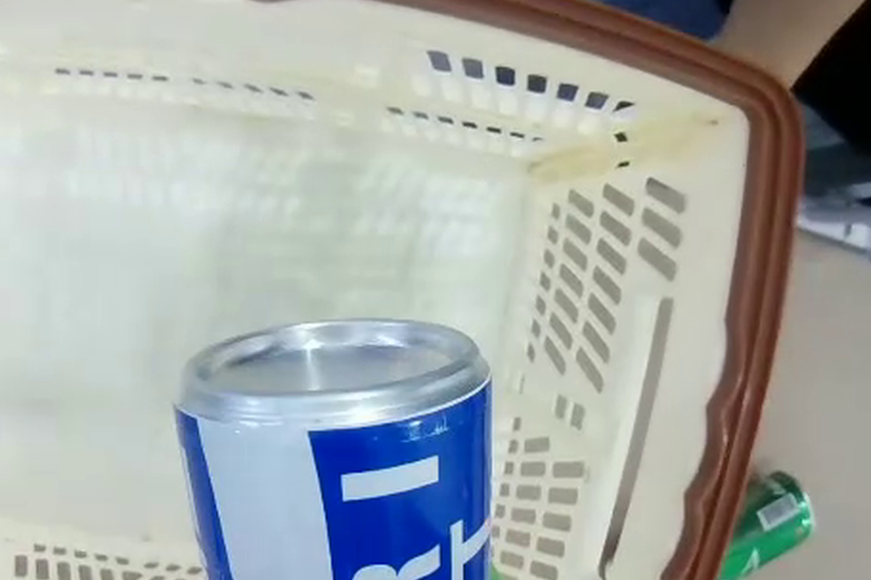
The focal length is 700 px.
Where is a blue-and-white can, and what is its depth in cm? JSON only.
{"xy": [339, 554], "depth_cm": 9.4}
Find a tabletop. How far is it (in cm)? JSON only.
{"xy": [868, 477], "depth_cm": 41.8}
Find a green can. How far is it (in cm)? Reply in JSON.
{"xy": [762, 525], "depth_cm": 36.3}
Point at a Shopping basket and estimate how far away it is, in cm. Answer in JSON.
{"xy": [762, 305], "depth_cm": 17.3}
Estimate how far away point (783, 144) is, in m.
0.164
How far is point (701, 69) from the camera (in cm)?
16.0
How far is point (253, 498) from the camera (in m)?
0.095
